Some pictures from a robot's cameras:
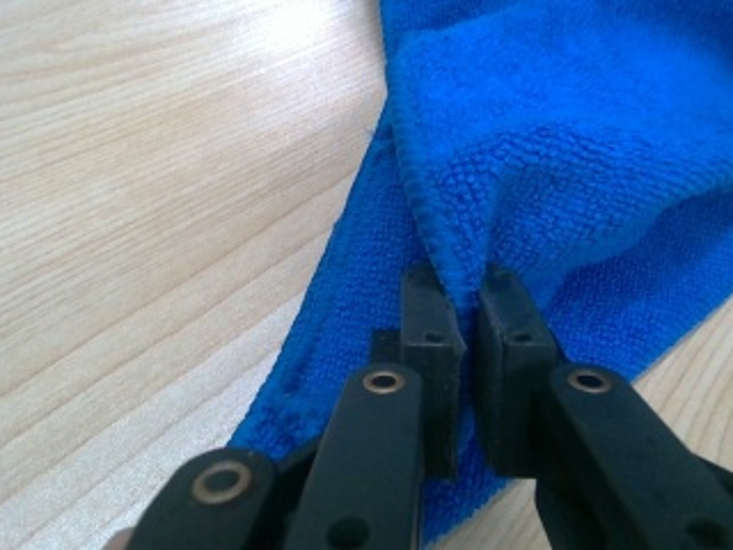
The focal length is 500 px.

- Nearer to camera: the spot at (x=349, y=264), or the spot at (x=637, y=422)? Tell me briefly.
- It's the spot at (x=637, y=422).
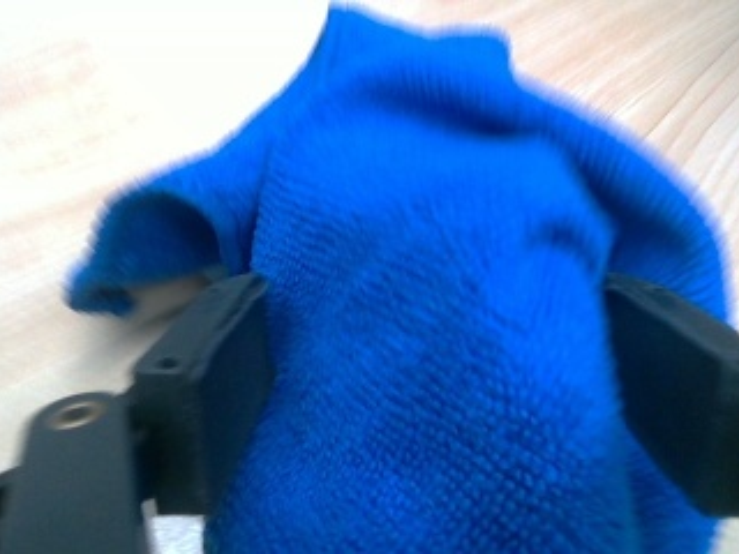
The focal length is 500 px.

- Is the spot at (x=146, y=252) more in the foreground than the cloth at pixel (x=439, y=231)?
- No
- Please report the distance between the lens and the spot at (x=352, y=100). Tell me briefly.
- Roughly 9.6 cm.
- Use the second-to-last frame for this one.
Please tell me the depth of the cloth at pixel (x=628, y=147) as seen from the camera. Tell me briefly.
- 10.0 cm, roughly.
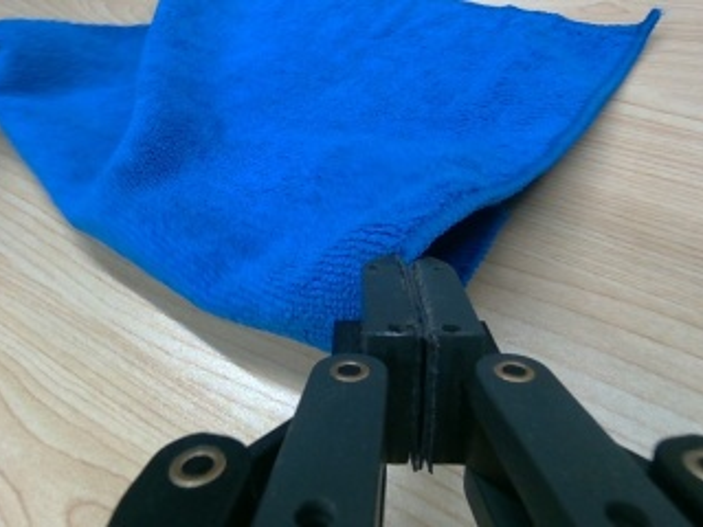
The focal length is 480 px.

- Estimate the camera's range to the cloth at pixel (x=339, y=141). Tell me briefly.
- 17.4 cm from the camera.
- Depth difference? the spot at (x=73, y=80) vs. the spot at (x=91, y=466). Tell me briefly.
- 8.2 cm.
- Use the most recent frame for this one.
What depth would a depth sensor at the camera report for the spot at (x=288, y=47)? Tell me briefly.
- It's 21.2 cm away.
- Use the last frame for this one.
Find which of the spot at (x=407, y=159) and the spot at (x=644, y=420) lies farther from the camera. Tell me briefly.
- It would be the spot at (x=407, y=159).
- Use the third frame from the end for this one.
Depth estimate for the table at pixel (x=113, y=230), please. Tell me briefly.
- Maybe 13.9 cm.
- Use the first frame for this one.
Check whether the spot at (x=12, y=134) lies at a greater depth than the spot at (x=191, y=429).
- Yes
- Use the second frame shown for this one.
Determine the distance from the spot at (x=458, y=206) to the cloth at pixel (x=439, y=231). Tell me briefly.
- Estimated: 1.2 cm.
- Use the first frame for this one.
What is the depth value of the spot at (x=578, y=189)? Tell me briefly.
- Approximately 9.7 cm.
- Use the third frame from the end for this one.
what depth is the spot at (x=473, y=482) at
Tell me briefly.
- Approximately 9.0 cm.
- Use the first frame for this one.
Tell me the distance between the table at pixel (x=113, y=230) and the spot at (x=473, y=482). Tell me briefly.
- Best guess: 11.2 cm.
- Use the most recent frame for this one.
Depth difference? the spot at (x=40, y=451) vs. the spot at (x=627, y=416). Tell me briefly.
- by 3.0 cm
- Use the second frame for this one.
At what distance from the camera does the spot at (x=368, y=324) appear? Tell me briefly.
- 7.7 cm.
